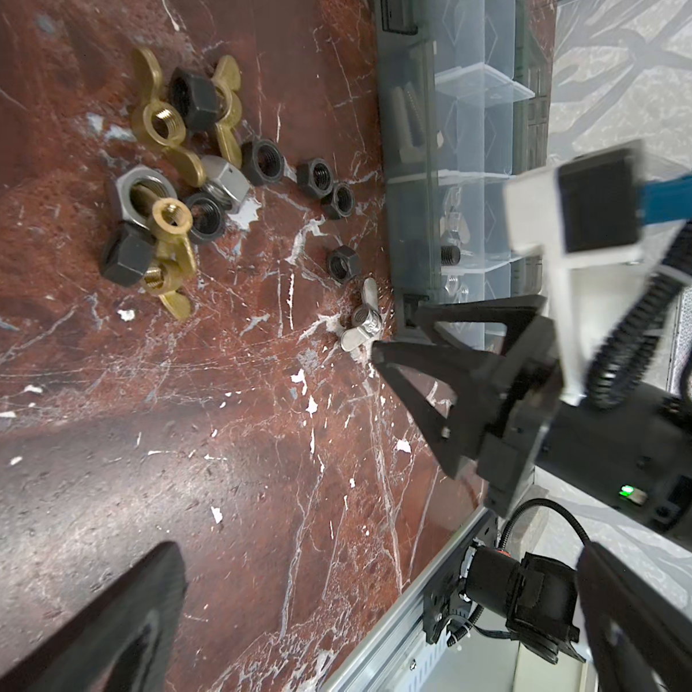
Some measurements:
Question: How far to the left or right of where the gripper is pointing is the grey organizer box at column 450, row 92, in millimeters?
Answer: Looks like 54 millimeters right.

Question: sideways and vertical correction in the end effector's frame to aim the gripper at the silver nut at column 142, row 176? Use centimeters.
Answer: It's 9.9 centimeters left and 7.4 centimeters up.

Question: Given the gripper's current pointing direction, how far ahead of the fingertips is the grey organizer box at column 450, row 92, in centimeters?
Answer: Approximately 30.1 centimeters.

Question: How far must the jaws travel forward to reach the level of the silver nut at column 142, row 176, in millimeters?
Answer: Roughly 110 millimeters ahead of the tips.

